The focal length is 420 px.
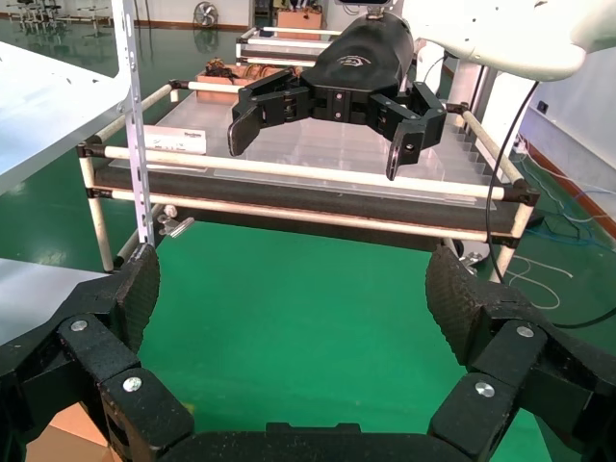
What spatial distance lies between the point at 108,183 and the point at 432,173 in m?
0.84

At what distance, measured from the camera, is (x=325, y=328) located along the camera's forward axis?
633 millimetres

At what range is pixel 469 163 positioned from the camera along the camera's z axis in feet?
3.94

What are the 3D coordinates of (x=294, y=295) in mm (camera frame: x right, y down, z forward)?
(-24, 106, 682)

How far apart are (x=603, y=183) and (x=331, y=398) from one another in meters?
2.68

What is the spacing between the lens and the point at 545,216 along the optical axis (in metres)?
2.68

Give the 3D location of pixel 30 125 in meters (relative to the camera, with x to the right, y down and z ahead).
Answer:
(-0.336, -0.128, 0.478)

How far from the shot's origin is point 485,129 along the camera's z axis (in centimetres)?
143.7

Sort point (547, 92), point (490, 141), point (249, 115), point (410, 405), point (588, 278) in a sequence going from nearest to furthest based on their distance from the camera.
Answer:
point (249, 115), point (410, 405), point (490, 141), point (588, 278), point (547, 92)

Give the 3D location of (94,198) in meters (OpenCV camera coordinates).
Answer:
(-0.569, -0.086, 1.071)

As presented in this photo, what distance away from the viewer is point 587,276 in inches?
87.38

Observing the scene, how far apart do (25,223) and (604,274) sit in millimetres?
3063

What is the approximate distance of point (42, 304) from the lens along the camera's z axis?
0.78 metres

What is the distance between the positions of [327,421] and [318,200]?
1.950 ft

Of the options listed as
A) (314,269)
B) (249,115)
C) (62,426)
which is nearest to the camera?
(249,115)

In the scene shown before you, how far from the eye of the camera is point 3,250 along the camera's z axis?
1.96 metres

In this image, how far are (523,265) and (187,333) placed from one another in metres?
2.09

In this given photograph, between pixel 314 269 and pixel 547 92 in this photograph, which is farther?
pixel 547 92

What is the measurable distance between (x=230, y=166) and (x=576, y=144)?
268.4 cm

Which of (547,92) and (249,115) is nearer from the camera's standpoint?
(249,115)

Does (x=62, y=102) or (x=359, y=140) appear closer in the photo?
(x=62, y=102)

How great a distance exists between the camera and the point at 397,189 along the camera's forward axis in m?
1.04

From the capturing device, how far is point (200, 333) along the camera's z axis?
23.39 inches
